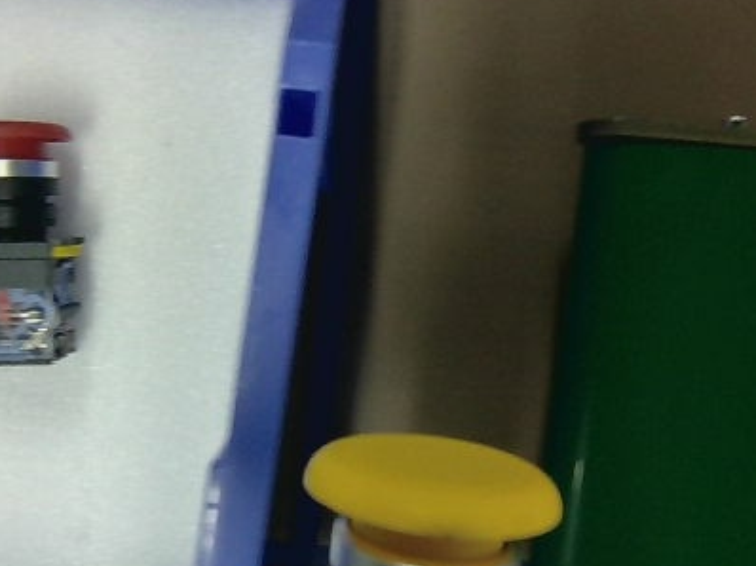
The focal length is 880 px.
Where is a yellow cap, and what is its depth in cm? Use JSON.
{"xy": [437, 496], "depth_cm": 14.2}
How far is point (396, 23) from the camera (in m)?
0.331
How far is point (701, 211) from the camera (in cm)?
26.7
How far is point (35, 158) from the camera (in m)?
0.281
